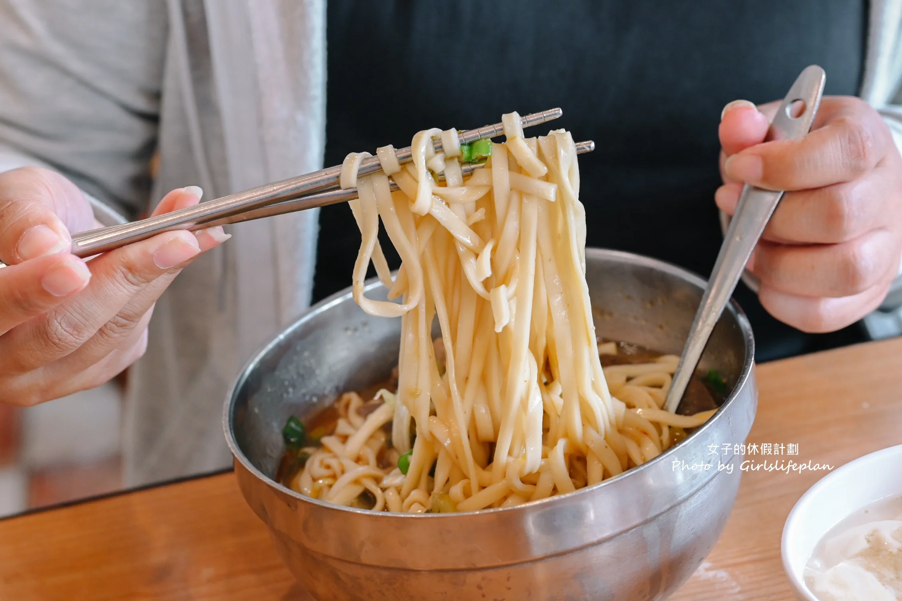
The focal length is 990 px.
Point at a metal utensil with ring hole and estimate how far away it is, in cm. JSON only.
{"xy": [745, 230], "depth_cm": 37.2}
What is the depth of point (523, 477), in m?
0.350
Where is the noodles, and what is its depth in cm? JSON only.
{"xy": [489, 344], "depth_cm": 36.6}
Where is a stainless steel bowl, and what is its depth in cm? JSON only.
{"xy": [498, 542], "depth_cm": 28.7}
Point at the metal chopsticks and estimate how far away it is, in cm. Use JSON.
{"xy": [260, 198], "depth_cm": 31.6}
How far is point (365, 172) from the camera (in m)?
0.334
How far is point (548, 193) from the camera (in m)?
0.339
